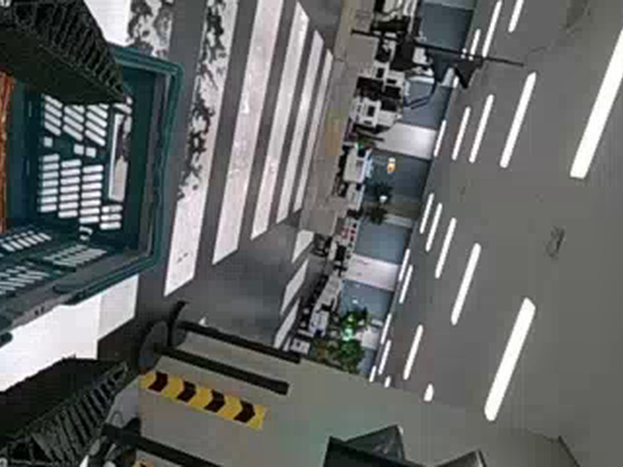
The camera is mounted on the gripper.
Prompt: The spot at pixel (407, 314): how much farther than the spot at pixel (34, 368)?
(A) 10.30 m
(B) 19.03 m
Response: (A) 10.30 m

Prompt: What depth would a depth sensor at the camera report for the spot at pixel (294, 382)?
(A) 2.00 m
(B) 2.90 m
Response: (B) 2.90 m

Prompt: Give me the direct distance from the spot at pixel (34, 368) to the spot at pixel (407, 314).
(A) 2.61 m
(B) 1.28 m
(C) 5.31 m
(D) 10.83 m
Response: (D) 10.83 m

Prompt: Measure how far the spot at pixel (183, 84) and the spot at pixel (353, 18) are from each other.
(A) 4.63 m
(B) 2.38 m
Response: (A) 4.63 m

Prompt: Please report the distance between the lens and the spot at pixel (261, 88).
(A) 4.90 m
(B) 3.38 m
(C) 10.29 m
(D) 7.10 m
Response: (B) 3.38 m

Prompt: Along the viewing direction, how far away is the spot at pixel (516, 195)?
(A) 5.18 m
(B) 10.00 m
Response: (A) 5.18 m

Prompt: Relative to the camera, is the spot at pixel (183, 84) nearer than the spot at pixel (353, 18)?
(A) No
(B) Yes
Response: (B) Yes

